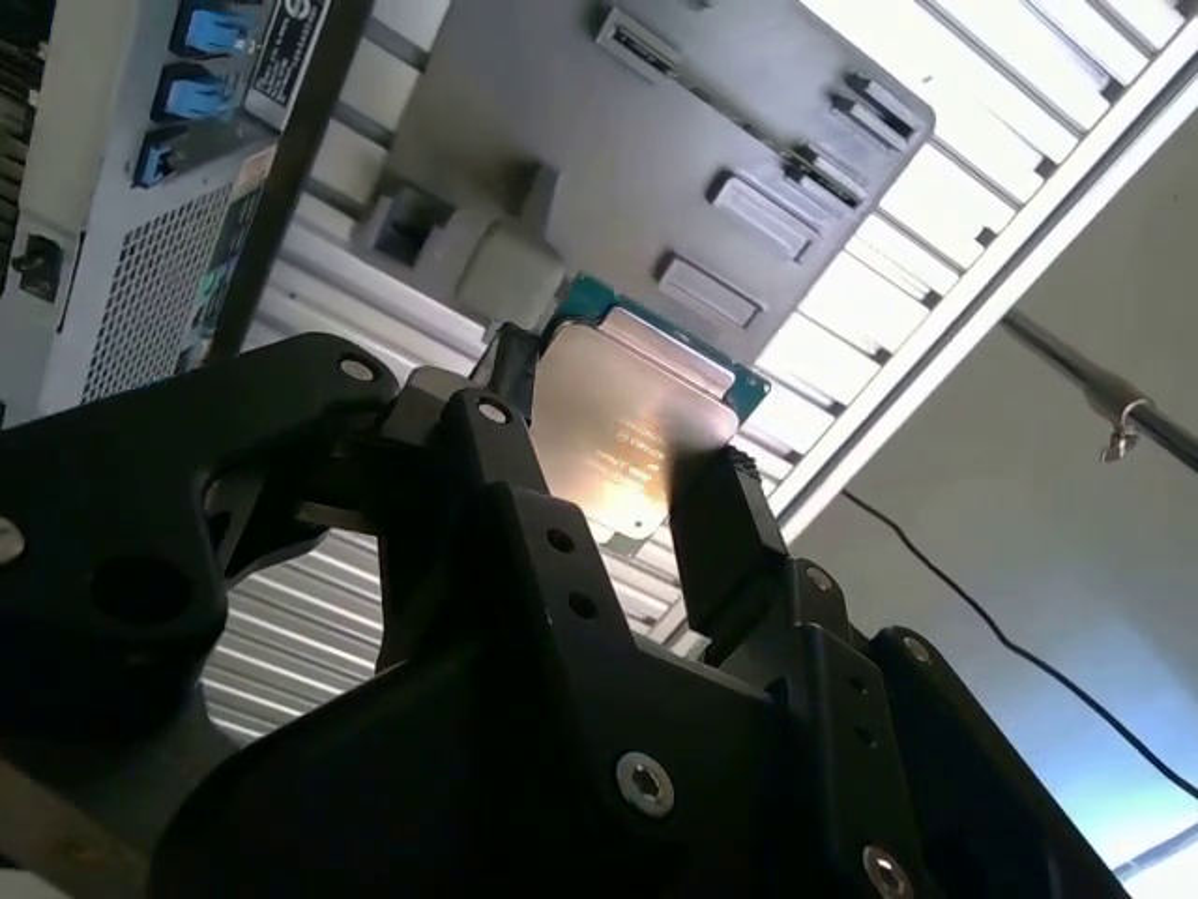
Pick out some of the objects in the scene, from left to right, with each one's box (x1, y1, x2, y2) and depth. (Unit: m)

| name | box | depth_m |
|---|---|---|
| gray metal server | [0, 0, 324, 425] | 0.214 |
| metal pole | [208, 0, 373, 361] | 0.339 |
| metal pole | [1003, 311, 1198, 472] | 0.533 |

